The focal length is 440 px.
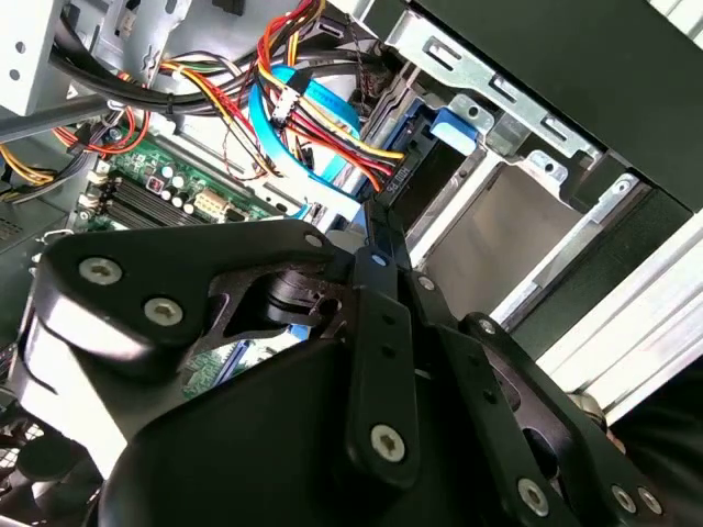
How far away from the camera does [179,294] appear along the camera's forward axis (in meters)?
0.074

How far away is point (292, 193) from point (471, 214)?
133 millimetres

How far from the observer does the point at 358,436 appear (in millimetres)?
64

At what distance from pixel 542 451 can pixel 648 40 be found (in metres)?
0.121

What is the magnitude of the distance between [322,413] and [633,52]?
0.137 m

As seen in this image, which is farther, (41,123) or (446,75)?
(41,123)

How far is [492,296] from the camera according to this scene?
0.226 meters

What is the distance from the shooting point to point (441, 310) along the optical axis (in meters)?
0.119

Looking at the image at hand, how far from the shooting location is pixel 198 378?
1.314 ft

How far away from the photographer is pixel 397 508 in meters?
0.064

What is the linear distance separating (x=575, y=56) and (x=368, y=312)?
10.3cm

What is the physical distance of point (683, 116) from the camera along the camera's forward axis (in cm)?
13.6

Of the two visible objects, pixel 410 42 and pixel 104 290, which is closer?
pixel 104 290

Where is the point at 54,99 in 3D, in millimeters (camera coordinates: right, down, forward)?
(-157, -86, 228)

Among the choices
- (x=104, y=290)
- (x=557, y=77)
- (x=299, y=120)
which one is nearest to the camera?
(x=104, y=290)

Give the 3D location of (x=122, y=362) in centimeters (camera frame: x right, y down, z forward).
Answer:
(-3.5, 1.6, 6.6)

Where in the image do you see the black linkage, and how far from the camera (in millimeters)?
(331, 417), 74 millimeters

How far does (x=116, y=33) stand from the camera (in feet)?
0.769
